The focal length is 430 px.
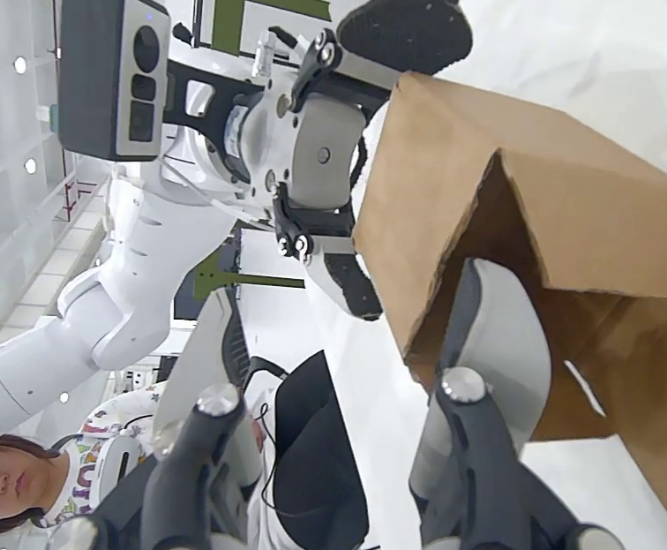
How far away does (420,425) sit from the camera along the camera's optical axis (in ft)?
1.000

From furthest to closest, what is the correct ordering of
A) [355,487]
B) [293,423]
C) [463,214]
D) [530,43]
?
1. [293,423]
2. [355,487]
3. [530,43]
4. [463,214]

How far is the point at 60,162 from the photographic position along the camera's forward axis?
18.838 feet

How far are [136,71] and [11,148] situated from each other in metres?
6.167

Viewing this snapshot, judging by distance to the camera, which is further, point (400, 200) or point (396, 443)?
point (396, 443)

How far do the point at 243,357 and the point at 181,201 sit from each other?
0.911 feet

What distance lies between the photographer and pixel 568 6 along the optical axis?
0.179 meters

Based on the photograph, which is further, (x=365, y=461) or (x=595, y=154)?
(x=365, y=461)

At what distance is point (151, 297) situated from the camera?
446mm

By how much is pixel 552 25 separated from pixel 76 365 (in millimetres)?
539

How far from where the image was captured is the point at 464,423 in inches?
2.99

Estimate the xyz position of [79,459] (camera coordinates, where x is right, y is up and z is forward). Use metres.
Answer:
(-0.520, -0.374, 0.846)

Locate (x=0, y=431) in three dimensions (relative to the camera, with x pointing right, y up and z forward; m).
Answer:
(-0.381, -0.177, 0.469)

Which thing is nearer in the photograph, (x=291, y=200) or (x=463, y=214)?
(x=463, y=214)

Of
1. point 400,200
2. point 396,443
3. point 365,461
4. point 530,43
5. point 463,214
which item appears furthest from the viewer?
point 365,461

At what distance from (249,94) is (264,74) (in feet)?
0.065

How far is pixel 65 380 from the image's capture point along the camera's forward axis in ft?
1.572

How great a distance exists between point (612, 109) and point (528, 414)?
0.454 feet

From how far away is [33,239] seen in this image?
5.376 metres

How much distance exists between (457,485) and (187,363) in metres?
0.065

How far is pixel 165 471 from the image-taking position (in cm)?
7.2

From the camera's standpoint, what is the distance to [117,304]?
45.5 cm

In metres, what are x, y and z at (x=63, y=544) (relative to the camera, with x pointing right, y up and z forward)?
(-0.043, -0.043, 0.064)
